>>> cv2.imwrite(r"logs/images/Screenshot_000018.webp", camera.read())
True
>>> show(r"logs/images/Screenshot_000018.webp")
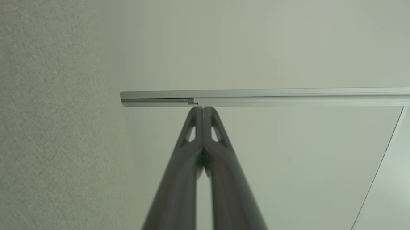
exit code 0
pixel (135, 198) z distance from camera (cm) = 47
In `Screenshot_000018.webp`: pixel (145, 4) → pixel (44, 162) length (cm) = 47
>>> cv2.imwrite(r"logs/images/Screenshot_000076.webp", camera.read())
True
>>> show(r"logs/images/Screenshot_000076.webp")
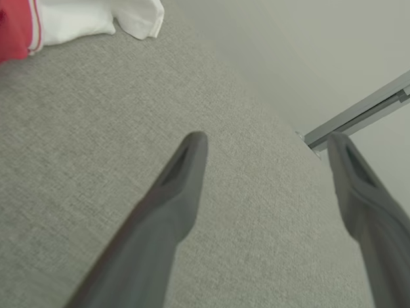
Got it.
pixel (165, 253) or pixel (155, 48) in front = pixel (165, 253)
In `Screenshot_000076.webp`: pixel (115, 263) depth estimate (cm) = 7
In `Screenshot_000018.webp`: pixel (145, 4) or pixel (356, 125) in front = pixel (145, 4)
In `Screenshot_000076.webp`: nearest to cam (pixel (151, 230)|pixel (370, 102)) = pixel (151, 230)
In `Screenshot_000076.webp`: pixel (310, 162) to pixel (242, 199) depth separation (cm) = 14
